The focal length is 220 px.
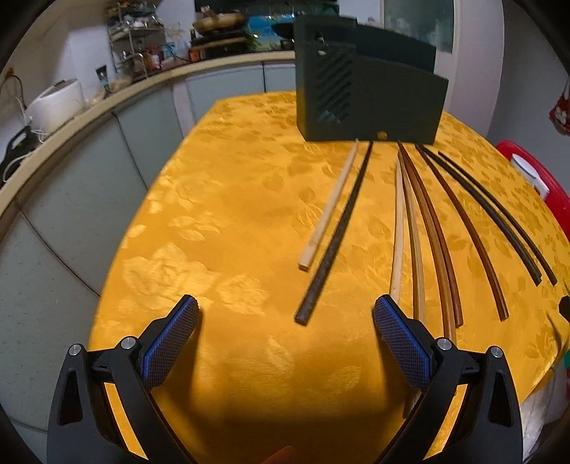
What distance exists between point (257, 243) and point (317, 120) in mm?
173

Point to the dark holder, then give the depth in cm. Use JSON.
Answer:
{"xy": [370, 104], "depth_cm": 21.6}

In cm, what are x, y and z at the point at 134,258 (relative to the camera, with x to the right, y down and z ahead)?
(-12.1, 1.7, 14.7)

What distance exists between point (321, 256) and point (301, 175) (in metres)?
0.10

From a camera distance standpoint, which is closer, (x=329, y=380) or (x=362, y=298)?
(x=329, y=380)

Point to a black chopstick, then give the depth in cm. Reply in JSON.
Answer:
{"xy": [338, 228], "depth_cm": 15.3}

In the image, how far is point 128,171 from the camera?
572mm

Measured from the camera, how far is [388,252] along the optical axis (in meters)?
0.14

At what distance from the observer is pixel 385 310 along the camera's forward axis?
0.10m

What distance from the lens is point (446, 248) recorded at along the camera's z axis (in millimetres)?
135

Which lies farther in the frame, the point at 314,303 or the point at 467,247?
the point at 467,247

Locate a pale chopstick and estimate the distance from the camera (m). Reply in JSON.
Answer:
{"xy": [329, 205], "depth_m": 0.172}

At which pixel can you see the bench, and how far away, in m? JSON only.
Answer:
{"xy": [221, 199], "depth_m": 0.186}

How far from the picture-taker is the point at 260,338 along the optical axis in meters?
0.11

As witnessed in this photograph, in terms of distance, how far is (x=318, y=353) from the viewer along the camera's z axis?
10.2 cm

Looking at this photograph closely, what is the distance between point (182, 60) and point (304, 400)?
57.34 inches

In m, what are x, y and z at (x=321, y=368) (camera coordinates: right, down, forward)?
(0.019, 0.067, 0.096)

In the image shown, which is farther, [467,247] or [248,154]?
[248,154]

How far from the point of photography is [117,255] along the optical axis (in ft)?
0.49

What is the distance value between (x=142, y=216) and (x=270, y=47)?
55.96 inches

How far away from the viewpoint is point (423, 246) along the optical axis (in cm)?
14.2
